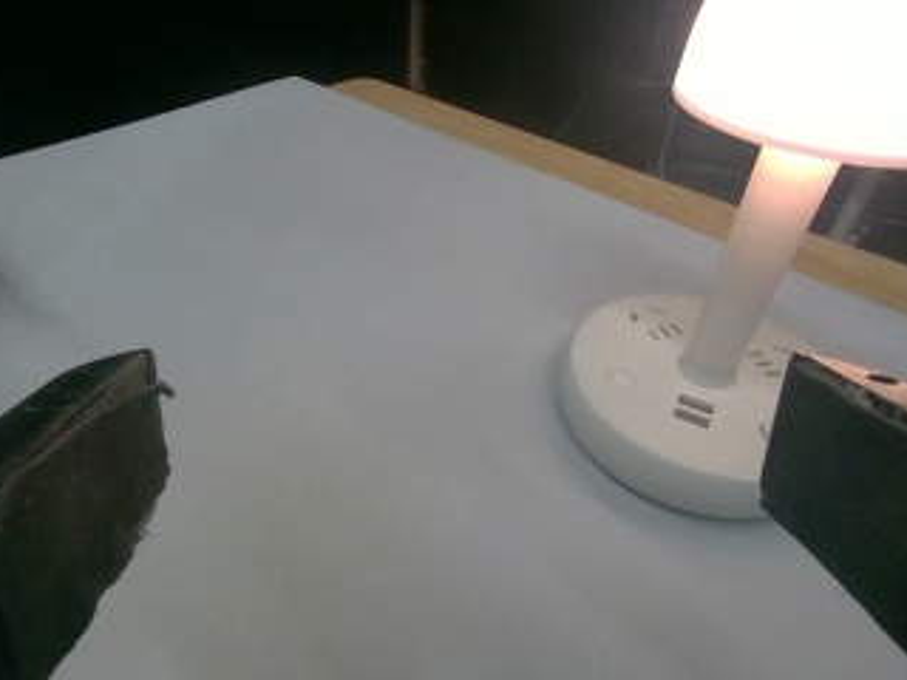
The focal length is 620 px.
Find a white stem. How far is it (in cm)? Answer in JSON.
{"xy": [795, 177], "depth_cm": 19.7}
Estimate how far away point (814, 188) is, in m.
0.198
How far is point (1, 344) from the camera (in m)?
0.319
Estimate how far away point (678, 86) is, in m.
0.198
